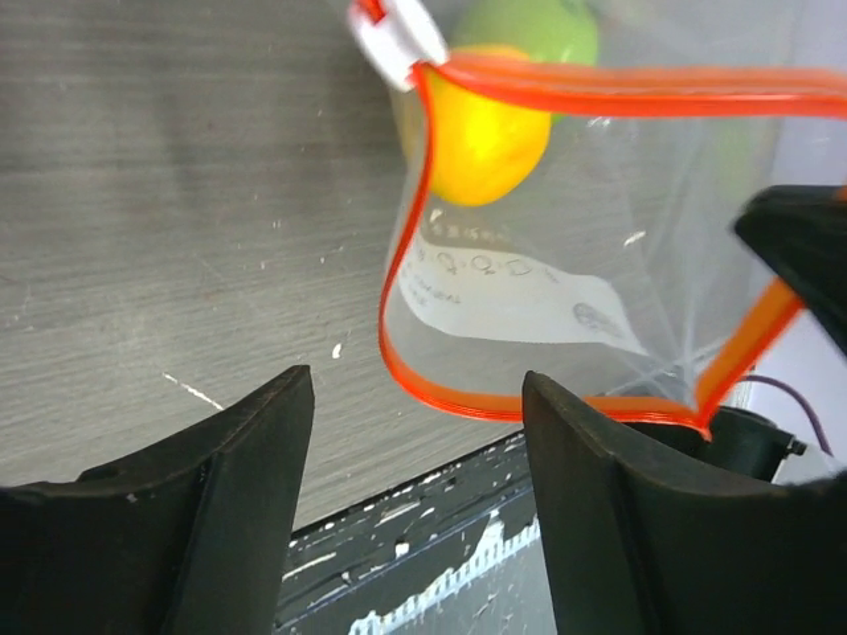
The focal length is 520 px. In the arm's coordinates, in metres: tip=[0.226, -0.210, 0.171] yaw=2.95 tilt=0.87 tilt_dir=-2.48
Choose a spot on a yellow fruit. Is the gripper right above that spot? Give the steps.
Yellow fruit: at (490, 142)
Spot straight below the gripper: (234, 287)
Error right in the picture ≈ 0.080 m
Error up in the picture ≈ 0.071 m
Picture right, in the arm's axes = (cos(yaw), sin(yaw)) = (cos(2.95), sin(2.95)) = (-0.982, 0.190)
Picture up, in the arm's axes = (-sin(yaw), cos(yaw)) = (-0.190, -0.982)
Move = error right × picture right + error up × picture up = 0.080 × (-0.982, 0.190) + 0.071 × (-0.190, -0.982) = (-0.092, -0.055) m
New position = tip + move = (0.226, -0.210) + (-0.092, -0.055) = (0.134, -0.265) m
Distance to move = √((-0.092)² + (-0.055)²) = 0.107 m
Lined up (within 0.02 m)? 0.107 ≥ 0.02, so no
